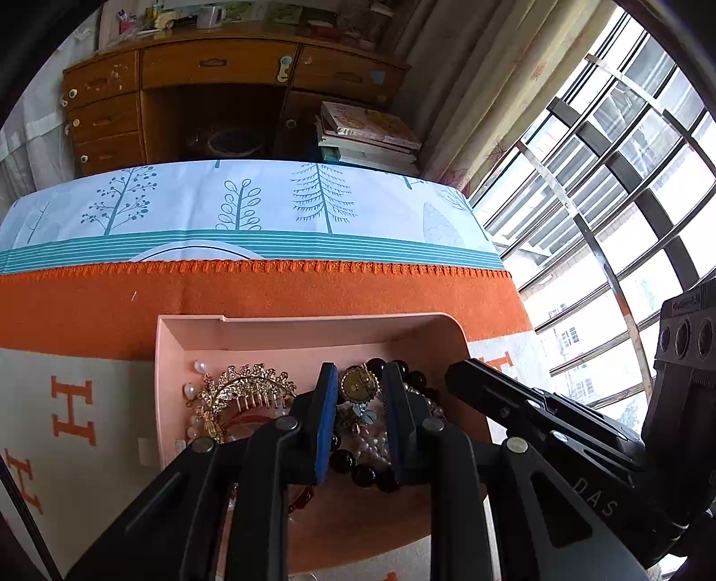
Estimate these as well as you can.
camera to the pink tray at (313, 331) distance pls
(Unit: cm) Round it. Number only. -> 15
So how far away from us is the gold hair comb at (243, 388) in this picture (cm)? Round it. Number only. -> 14
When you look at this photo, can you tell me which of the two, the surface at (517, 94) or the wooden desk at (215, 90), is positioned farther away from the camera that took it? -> wooden desk at (215, 90)
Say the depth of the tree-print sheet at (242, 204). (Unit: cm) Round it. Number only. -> 22
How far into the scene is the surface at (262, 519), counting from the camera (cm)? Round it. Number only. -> 4
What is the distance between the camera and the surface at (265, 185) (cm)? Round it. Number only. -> 24
